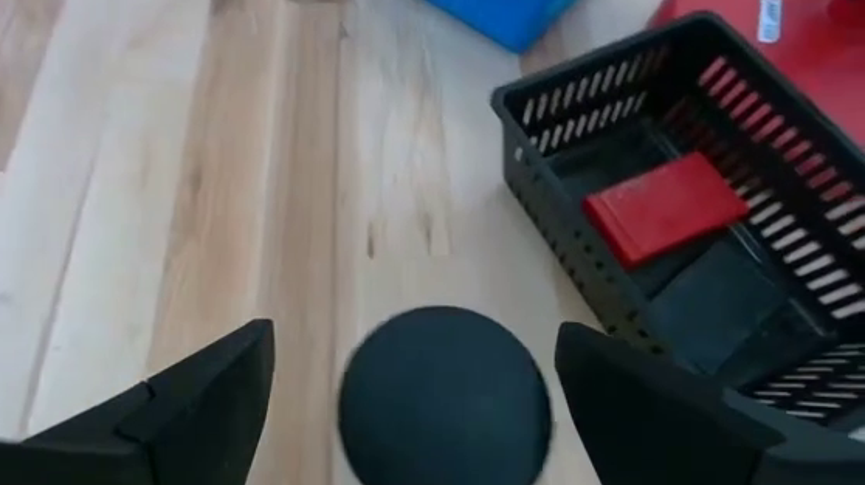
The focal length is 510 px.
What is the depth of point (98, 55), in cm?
27.8
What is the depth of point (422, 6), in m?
0.291
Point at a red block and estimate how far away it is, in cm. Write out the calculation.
Position in the image: (676, 202)
Edges: (650, 173), (681, 244)
Span in the image = √((681 − 650)² + (244 − 173)²) = 77 px
True span ≈ 3.4 cm
Distance from the camera = focal length × true span / span in the image = 510 × 3.4 / 77 = 22.5 cm
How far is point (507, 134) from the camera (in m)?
0.207
